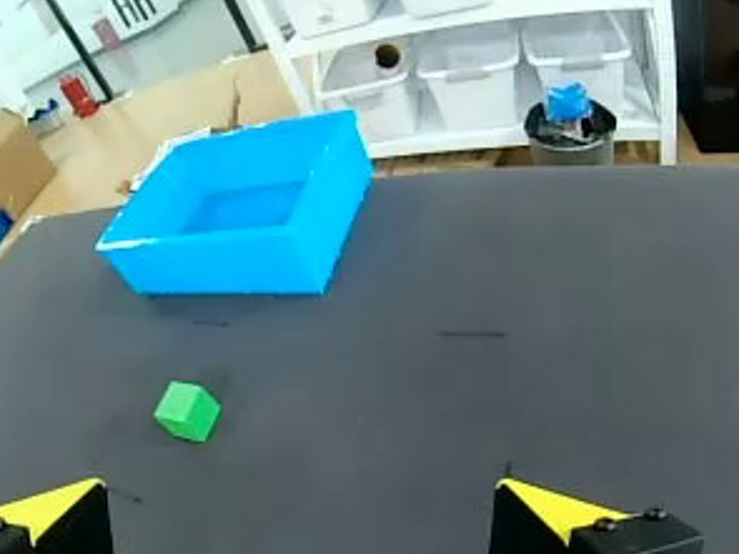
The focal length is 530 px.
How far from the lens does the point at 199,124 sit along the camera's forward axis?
2.670m

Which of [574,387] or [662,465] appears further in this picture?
[574,387]

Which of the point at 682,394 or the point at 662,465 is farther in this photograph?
the point at 682,394

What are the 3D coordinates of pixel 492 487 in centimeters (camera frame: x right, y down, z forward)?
(6.8, 11.3, 26.7)

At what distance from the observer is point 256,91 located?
271.0cm

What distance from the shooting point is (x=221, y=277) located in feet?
1.431

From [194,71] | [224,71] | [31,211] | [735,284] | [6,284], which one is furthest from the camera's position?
[194,71]

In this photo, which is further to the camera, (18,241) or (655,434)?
(18,241)

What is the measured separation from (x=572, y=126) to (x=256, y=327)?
116.4cm

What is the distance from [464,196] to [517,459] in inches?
9.60

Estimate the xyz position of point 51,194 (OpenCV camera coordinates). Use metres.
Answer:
(-1.955, -0.541, 2.841)

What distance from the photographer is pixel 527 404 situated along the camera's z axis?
0.971 ft

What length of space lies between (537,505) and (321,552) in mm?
216

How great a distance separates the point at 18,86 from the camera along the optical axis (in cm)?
403.0

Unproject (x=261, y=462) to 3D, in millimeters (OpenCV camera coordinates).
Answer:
(-69, 120, 324)

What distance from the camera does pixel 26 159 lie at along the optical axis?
2.956 m

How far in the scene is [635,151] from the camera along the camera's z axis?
148.9 centimetres

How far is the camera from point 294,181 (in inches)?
21.30

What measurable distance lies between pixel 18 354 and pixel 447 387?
481 millimetres

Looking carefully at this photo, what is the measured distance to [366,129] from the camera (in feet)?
5.528

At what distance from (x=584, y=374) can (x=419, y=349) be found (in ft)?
0.364

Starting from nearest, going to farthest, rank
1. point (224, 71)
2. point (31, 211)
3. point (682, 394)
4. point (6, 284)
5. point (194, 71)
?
point (682, 394) → point (6, 284) → point (31, 211) → point (224, 71) → point (194, 71)

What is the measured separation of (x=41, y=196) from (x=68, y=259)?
288.9 centimetres
